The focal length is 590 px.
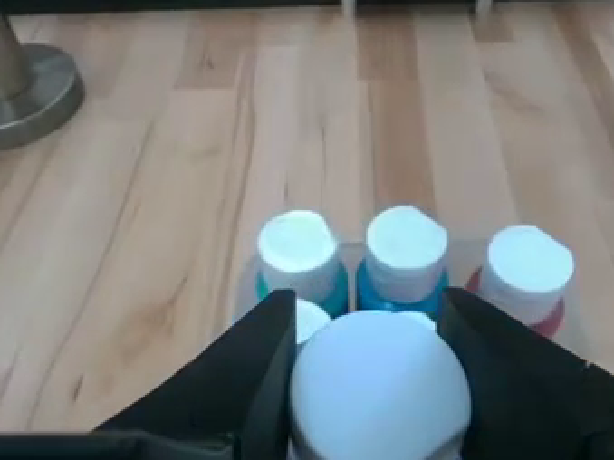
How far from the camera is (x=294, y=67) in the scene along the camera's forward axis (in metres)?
0.426

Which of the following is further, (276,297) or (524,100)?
(524,100)

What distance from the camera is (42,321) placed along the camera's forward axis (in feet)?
0.998

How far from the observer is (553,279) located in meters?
0.181

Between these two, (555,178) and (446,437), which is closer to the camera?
(446,437)

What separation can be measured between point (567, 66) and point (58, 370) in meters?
0.375

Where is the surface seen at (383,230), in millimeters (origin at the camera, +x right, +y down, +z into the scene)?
(26, 0, 198)

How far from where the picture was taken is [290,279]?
190 millimetres

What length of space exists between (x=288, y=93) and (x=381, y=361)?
34.1cm

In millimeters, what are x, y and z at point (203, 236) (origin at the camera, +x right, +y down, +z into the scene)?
(-58, 3, 332)

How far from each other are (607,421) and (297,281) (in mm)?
134

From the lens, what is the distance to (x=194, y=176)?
0.362 m

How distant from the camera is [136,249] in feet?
1.083

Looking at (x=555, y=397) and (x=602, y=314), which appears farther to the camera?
(x=602, y=314)

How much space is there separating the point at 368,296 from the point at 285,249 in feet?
0.111

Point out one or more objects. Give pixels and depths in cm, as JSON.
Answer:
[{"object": "upright white-capped blue paint bottle", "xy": [377, 397], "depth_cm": 8.5}]

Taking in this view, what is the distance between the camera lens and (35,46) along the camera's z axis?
17.09 inches

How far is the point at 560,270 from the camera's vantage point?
181 mm
